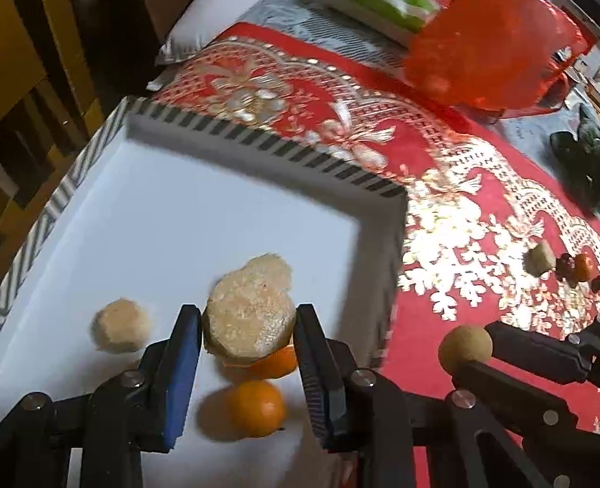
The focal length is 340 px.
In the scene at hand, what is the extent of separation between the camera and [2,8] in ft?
0.82

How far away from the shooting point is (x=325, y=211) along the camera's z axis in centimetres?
24.9

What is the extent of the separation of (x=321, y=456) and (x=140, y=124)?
27.2cm

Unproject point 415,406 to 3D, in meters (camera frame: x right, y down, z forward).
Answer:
(0.032, 0.042, 0.077)

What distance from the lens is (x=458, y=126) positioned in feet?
1.11

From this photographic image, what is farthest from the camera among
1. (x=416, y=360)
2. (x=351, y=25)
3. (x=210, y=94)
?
(x=351, y=25)

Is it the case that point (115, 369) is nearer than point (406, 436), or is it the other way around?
point (406, 436)

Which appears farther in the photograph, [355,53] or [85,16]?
[85,16]

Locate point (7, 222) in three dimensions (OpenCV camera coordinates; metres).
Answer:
(-0.631, -0.039, 0.522)

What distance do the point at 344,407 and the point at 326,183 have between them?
0.618 ft

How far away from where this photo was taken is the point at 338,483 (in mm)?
150

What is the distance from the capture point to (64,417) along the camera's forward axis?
59 mm

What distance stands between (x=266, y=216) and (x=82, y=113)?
27.73 inches

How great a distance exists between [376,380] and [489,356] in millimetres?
84

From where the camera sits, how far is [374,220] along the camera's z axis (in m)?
0.25

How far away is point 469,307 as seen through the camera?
0.25m

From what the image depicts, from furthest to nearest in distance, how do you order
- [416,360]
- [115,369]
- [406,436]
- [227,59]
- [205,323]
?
[227,59]
[416,360]
[115,369]
[205,323]
[406,436]

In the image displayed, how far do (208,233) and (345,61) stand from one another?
26.1 centimetres

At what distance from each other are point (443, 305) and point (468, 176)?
0.475ft

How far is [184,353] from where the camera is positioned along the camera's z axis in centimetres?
8.9

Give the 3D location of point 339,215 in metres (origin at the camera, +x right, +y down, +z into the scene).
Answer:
(0.030, -0.021, 0.250)

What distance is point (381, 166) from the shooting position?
0.932 feet
